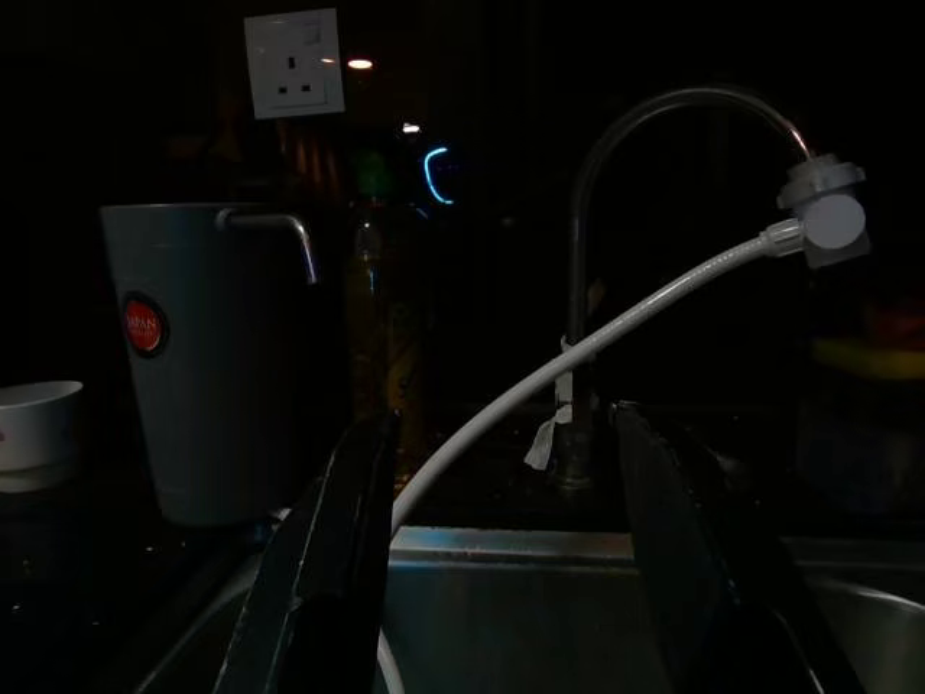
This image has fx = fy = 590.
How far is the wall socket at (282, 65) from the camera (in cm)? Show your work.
Real span ≈ 8.1 cm
Edges: (249, 68), (340, 60)
Apparent span = √((340 − 249)² + (68 − 60)²) = 91 px
Depth = focal length × real span ÷ apparent span = 590 × 8.1 ÷ 91 = 52.5 cm
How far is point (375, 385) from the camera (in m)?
0.467
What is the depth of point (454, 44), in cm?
48.4
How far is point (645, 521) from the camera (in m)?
0.091
